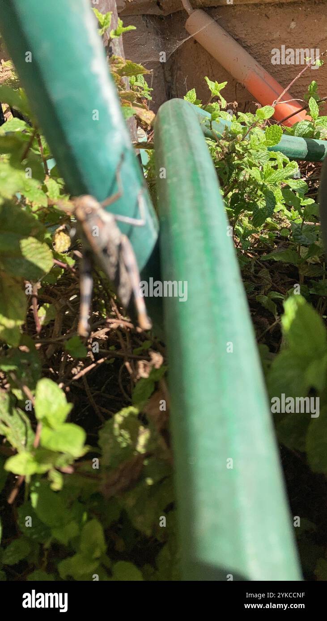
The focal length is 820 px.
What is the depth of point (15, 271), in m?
0.28
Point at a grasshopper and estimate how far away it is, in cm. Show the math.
Location: (108, 254)
Opposite edges: (118, 167), (143, 329)
Size in pixels = √((143 - 118)² + (329 - 167)²) = 164 px
Actual size ≈ 4.7 cm
Distance from the camera = focal length · actual size / size in pixels = 820 · 4.7 / 164 = 23.5 cm
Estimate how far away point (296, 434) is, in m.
0.27
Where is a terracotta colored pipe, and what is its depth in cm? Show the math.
Location: (241, 66)
Opposite edges: (190, 15), (298, 120)
Size in pixels = √((298 - 190)² + (120 - 15)²) = 151 px
Actual size ≈ 15.3 cm
Distance from the camera = focal length · actual size / size in pixels = 820 · 15.3 / 151 = 83.1 cm
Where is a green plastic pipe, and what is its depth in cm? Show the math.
Location: (214, 375)
Opposite edges: (177, 99), (244, 576)
Size in pixels = √((244 - 177)² + (576 - 99)²) = 482 px
Actual size ≈ 12.1 cm
Distance from the camera = focal length · actual size / size in pixels = 820 · 12.1 / 482 = 20.6 cm
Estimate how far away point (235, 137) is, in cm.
44.8
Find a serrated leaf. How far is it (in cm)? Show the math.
Location: (122, 437)
Opposite edges: (108, 465), (137, 409)
Size in pixels = √((137 - 108)² + (465 - 409)²) = 63 px
Actual size ≈ 2.1 cm
Distance from the camera = focal length · actual size / size in pixels = 820 · 2.1 / 63 = 27.3 cm
